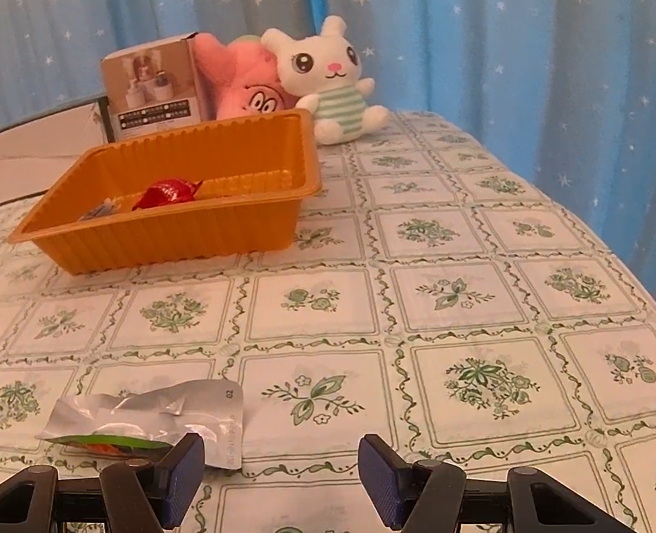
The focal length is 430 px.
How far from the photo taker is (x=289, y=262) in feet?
1.14

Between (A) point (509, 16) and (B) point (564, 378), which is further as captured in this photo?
(A) point (509, 16)

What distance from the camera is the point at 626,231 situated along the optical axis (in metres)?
0.84

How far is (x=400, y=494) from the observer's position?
8.9cm

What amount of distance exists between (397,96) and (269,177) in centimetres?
40.1

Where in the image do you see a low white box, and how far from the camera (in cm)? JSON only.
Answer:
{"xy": [38, 157], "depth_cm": 56.4}

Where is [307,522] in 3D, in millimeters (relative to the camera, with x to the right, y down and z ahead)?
(-7, 109, 167)

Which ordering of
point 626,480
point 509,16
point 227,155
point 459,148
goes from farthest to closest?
point 509,16
point 459,148
point 227,155
point 626,480

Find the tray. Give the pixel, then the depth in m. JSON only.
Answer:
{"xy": [177, 237], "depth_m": 0.340}

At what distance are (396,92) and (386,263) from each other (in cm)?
53.2

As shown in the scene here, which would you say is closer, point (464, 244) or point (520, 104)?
point (464, 244)

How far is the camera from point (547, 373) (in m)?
0.23

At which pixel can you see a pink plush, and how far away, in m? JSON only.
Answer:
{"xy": [244, 84], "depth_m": 0.579}

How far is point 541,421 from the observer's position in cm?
20.2

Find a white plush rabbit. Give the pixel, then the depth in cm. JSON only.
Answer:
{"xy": [333, 86], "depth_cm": 55.5}

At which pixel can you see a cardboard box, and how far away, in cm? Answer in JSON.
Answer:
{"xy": [150, 86], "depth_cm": 55.4}

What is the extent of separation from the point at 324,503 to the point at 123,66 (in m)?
0.60

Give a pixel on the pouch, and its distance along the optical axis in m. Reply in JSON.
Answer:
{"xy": [159, 414], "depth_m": 0.199}

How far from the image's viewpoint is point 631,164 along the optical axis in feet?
2.45

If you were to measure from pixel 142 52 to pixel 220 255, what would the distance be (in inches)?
14.69

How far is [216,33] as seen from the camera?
78.3 centimetres

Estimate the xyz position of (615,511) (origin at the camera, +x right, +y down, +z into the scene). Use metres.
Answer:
(0.140, 0.106, 0.151)

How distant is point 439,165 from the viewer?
50.3cm
